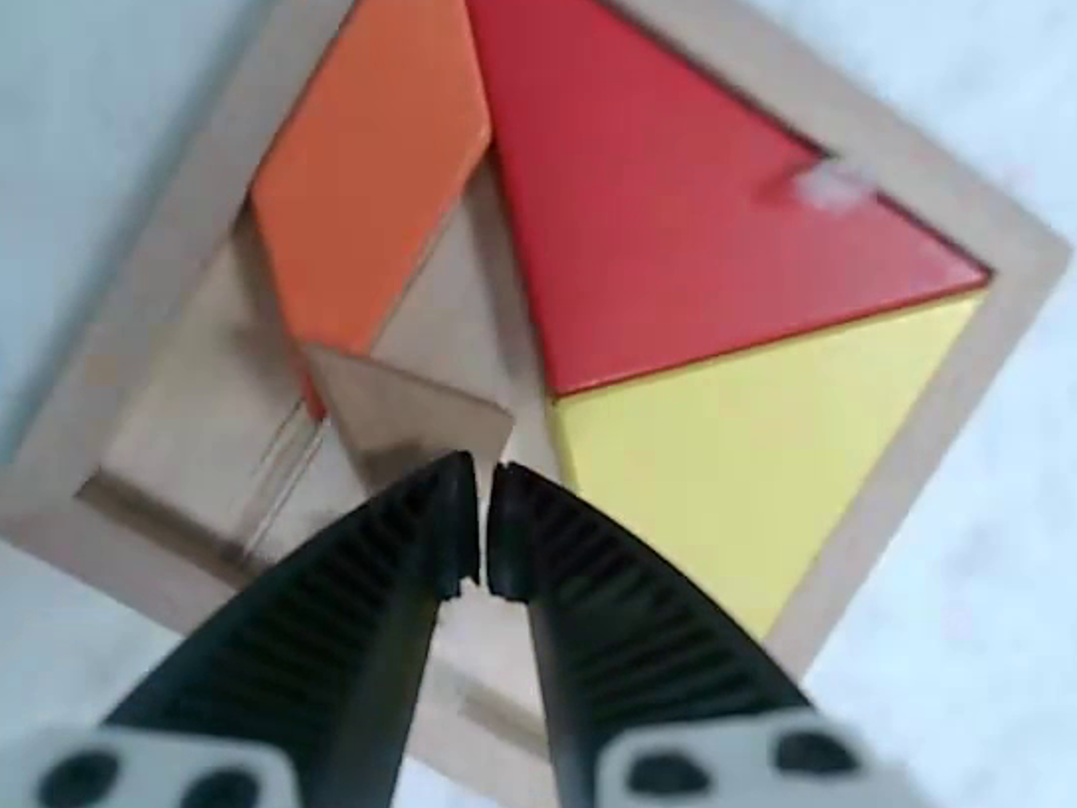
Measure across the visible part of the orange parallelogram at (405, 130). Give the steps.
Physical size ≈ 2.4 cm
Opposite edges: (312, 77), (474, 170)
Size in pixels = √((474 - 312)² + (170 - 77)²) = 187 px
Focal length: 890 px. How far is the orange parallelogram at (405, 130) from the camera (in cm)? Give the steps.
Distance = focal length × physical size / size in pixels = 890 × 2.4 / 187 = 11.4 cm
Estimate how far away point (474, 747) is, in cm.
14.0
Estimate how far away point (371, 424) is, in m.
0.128
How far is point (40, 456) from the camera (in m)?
0.125
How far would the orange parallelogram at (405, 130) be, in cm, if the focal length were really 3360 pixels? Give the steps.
Distance = focal length × physical size / size in pixels = 3360 × 2.4 / 187 = 43.1 cm
